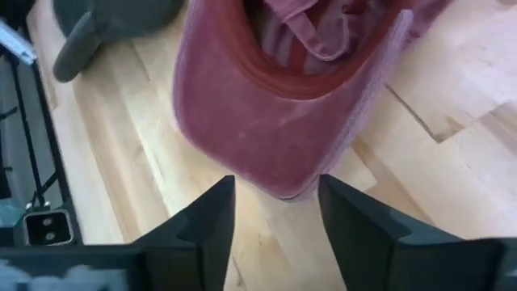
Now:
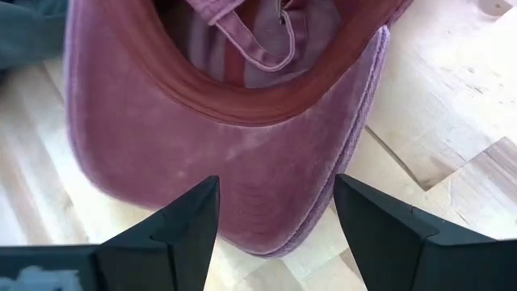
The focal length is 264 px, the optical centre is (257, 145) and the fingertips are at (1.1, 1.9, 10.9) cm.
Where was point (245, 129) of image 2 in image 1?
[295, 102]
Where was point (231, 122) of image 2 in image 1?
[286, 96]
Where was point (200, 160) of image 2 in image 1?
[259, 125]
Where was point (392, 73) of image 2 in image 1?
[420, 51]
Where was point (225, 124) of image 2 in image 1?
[282, 98]
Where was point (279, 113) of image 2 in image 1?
[322, 90]
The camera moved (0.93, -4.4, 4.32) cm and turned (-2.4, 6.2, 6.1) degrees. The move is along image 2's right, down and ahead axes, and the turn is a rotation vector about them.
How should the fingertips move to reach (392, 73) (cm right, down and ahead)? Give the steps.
Same point in image 1: (420, 51)
Lens distortion: small
Corrected for the turn = (420, 51) rotated by (2.4, -6.2, -6.1) degrees = (374, 29)
Shift in y = 29 - 73 = -44 px
Pixels from centre = 29 - 145 = -116 px
Depth = (focal length × move down - pixels from centre × move ahead) / shift = (264 × (-4.4) - (-116) × 4.32) / (-44) = (-1161.6 - (-501.12)) / (-44) = -660.48 / (-44) = 15.0 cm
Right of the camera = (x - centre x) × depth / focal length = (392 - 257) × 15.0 / 264 = 7.7 cm
Down from the camera = (y - centre y) × depth / focal length = (73 - 145) × 15.0 / 264 = -4.1 cm
Offset = (right, down, depth) - fingertips = (7.7, -4.1, 15.0) - (1.1, 1.9, 10.9) = (6.6, -6.0, 4.1) cm
Is that point where the fingertips would close? no
